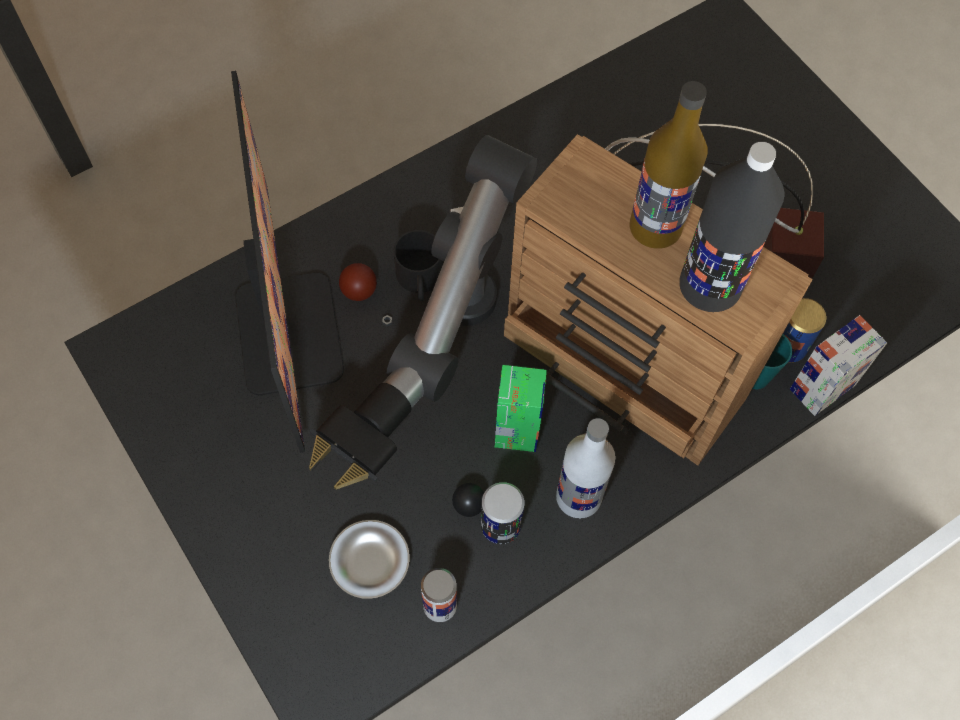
(1) How much more distant from the viewpoint is the ball seen at (x=357, y=282) than the bottle seen at (x=670, y=173)?
Solution: 55 cm
(2) Find the depth of the can seen at (x=804, y=327).
Solution: 193 cm
(3) Find the real distance, not the image one, between the can seen at (x=804, y=327) and the bottle seen at (x=670, y=173).
Solution: 57 cm
(4) Let me know the depth of the spot at (x=707, y=447).
Solution: 187 cm
(5) Can you measure the spot at (x=660, y=439) to the ball seen at (x=357, y=282)?
Solution: 59 cm
